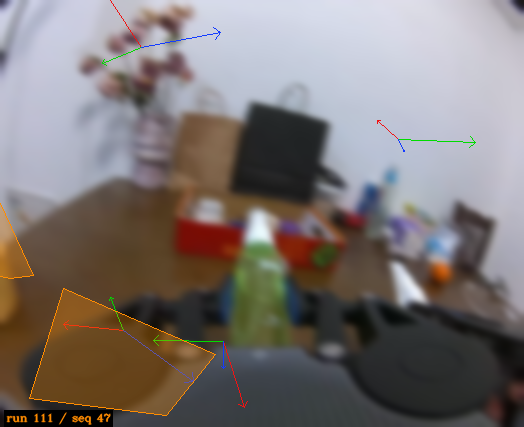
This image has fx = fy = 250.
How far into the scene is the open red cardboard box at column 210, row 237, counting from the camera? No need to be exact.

42 centimeters.

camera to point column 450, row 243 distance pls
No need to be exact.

67 centimeters.

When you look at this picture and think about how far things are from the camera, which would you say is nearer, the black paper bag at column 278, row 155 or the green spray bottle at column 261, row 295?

The green spray bottle.

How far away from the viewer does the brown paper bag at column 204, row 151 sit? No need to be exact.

74 centimeters.

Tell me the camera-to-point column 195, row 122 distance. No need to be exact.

73 centimeters.

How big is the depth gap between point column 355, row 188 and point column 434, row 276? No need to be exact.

36 centimeters.

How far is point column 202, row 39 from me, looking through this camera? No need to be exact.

66 centimeters.

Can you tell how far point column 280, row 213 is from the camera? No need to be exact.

67 centimeters.

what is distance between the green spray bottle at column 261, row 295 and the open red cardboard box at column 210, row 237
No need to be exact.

30 centimeters.

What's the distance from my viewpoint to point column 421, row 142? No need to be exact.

84 centimeters.

